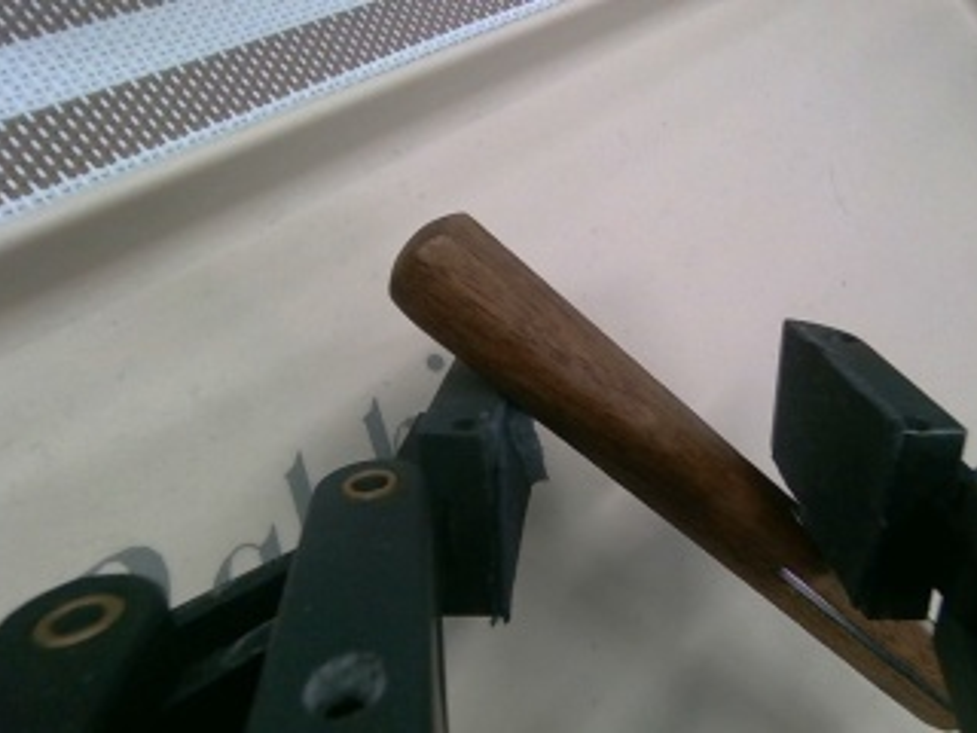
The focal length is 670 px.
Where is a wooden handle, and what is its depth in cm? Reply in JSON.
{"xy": [468, 294], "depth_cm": 7.3}
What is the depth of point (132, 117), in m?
0.103
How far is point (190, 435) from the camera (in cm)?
8.9
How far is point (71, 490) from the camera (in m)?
0.081
